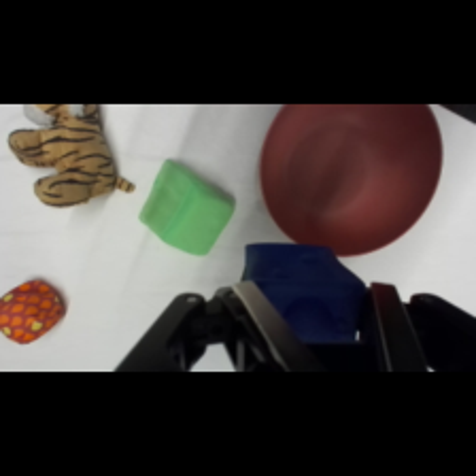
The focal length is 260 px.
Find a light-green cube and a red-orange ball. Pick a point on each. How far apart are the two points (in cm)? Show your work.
Light-green cube: pixel (188, 207), depth ≈ 26.8 cm
Red-orange ball: pixel (30, 311), depth ≈ 29.5 cm
Gap in the image plane ≈ 22.0 cm
Depth gap = 29.5 − 26.8 = 2.7 cm
Distance = √(gap in the image plane² + depth gap²) = √(22.0² + 2.7²) = 22.2 cm
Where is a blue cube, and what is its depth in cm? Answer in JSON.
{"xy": [298, 283], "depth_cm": 12.0}
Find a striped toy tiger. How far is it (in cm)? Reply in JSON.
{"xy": [66, 151], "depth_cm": 24.9}
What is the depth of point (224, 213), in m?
0.294
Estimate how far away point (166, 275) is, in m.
0.334
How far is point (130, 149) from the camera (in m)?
0.300
